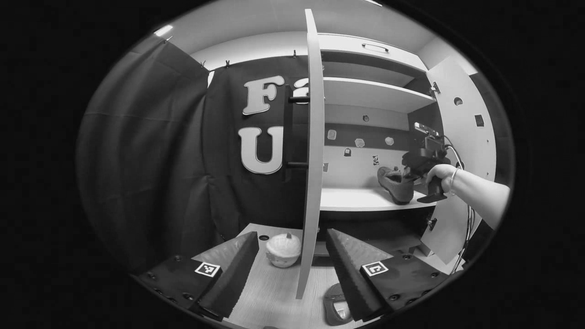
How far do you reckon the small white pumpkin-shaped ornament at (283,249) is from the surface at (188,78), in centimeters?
131.5 cm.
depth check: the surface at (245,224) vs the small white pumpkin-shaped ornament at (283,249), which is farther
The surface at (245,224).
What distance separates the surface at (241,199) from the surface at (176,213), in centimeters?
45.8 cm.
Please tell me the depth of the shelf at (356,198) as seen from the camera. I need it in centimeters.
46.8 cm.
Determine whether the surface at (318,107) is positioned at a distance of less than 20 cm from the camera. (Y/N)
Y.
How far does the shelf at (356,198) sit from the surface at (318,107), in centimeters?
42.7 cm.
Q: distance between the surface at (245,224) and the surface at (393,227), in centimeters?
93.2 cm.
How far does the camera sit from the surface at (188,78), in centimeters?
66.4 cm.
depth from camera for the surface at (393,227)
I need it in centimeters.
51.6 cm.
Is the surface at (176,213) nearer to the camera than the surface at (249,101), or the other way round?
The surface at (176,213).
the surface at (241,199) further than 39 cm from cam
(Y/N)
Y.
